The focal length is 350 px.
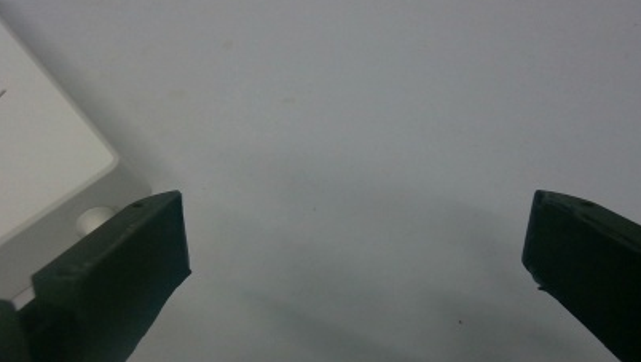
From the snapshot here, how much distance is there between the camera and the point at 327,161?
152 mm

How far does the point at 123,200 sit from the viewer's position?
0.449 feet

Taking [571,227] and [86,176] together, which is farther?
[86,176]

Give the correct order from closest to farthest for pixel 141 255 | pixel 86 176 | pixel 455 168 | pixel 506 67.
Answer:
1. pixel 141 255
2. pixel 86 176
3. pixel 455 168
4. pixel 506 67

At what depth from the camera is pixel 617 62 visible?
7.01 inches

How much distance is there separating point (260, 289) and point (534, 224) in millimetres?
88

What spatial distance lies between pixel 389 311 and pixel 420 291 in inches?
0.52

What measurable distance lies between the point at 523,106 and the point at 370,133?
7.6 cm

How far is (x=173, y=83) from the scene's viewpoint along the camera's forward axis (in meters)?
0.183

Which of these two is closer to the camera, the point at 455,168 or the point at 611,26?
the point at 455,168

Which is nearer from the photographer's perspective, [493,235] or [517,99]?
[493,235]

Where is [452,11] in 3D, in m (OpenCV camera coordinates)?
(0.079, -0.102, 0.207)

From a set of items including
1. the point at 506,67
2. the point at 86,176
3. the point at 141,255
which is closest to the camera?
the point at 141,255

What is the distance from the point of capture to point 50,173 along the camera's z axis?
12.4cm

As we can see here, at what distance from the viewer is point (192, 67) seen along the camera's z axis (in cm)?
18.9

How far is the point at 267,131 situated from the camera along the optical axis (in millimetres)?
163

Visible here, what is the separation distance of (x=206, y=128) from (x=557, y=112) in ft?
0.545

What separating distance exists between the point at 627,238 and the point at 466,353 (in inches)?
2.52

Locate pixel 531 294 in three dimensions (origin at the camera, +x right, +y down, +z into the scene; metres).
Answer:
(0.073, 0.039, 0.119)

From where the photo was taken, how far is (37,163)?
0.127 m

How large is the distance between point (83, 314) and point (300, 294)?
0.075 metres

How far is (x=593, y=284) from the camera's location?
6.9 centimetres

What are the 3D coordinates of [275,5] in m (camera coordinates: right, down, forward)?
(-0.029, -0.111, 0.218)
